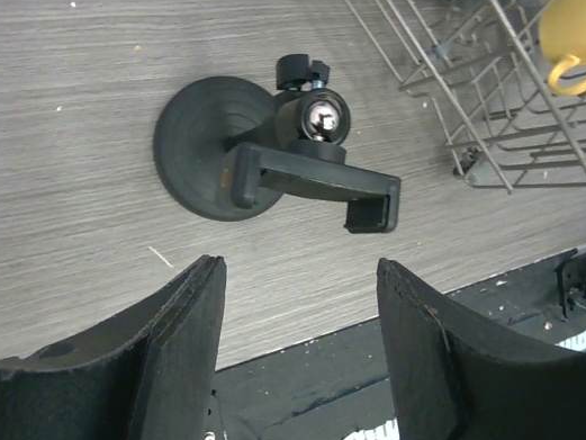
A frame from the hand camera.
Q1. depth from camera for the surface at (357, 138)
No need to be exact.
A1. Somewhere near 16 in.

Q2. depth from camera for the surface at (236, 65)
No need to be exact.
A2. Somewhere near 14 in.

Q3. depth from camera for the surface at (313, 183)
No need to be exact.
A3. Somewhere near 7 in.

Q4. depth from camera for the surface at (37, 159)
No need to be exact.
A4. Somewhere near 12 in.

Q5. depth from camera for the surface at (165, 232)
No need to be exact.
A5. Somewhere near 13 in.

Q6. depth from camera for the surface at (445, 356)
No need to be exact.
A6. Somewhere near 3 in.

